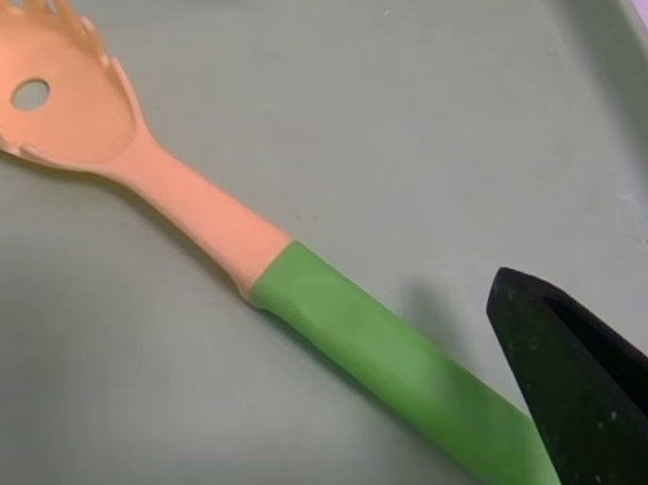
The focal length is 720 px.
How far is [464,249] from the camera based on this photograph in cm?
16.3

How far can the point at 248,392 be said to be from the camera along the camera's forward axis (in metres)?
0.146

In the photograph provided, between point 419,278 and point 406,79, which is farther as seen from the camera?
point 406,79

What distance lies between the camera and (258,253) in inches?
5.65

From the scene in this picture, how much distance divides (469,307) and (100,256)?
0.261 feet

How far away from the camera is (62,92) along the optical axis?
0.163 m

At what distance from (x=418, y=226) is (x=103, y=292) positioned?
70 millimetres

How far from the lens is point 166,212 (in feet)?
0.488

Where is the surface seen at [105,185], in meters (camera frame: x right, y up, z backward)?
(-0.051, 0.013, -0.162)

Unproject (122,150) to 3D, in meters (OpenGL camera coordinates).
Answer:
(-0.043, 0.020, -0.152)

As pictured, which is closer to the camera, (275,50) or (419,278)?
(419,278)

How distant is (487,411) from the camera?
5.43 inches

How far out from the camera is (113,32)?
0.590 ft

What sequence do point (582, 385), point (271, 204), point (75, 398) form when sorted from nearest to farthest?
point (582, 385)
point (75, 398)
point (271, 204)

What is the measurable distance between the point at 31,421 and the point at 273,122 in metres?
0.087

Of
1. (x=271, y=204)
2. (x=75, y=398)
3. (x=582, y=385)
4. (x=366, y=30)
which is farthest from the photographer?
(x=366, y=30)

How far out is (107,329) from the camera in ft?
0.486

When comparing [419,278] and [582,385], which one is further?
[419,278]

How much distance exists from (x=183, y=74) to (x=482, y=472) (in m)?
0.111

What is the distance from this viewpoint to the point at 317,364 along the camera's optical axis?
0.490ft

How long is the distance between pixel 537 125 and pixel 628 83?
2.0cm

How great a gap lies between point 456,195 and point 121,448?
0.091 m

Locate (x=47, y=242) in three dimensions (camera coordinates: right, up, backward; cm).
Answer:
(-6.2, 0.0, -15.5)
